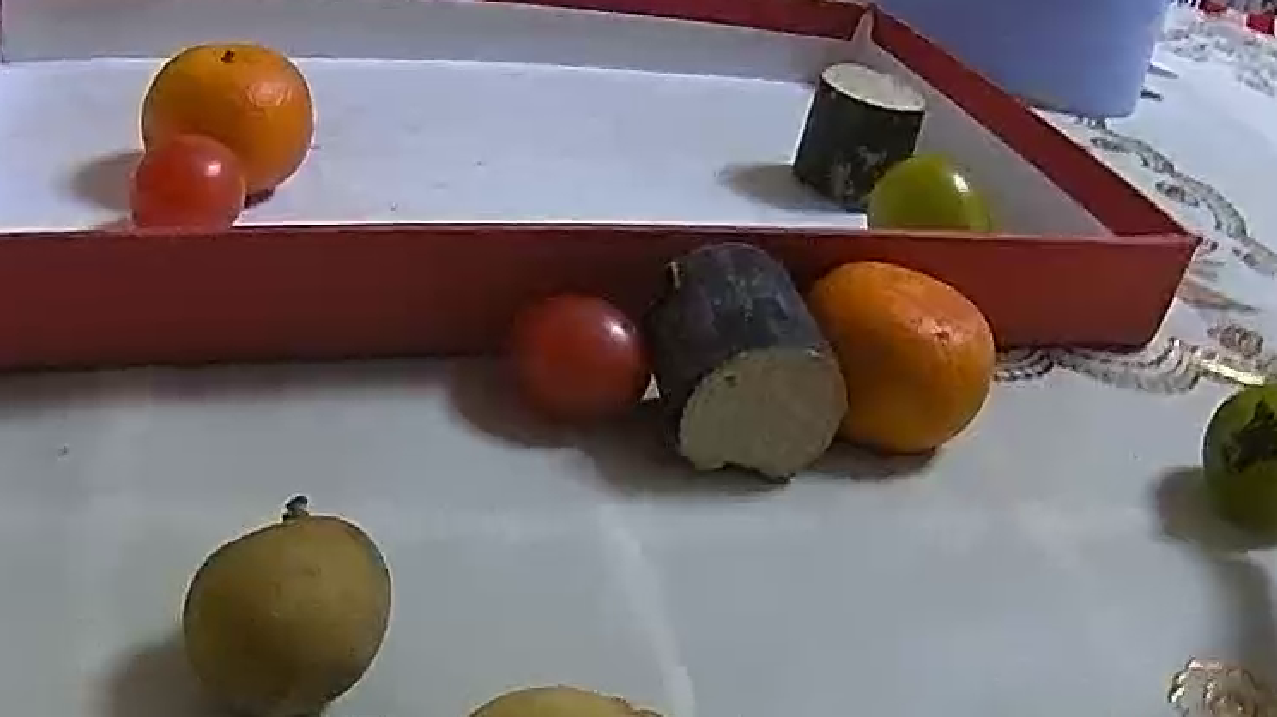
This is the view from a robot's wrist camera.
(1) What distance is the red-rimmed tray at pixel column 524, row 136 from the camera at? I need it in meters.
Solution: Depth: 0.37 meters.
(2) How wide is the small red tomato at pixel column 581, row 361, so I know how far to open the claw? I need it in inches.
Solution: roughly 1 inch
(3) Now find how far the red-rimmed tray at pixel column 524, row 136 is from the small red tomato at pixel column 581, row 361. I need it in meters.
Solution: 0.15 meters or so.
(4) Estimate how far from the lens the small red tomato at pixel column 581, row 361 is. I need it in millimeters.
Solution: 246 millimeters, roughly.
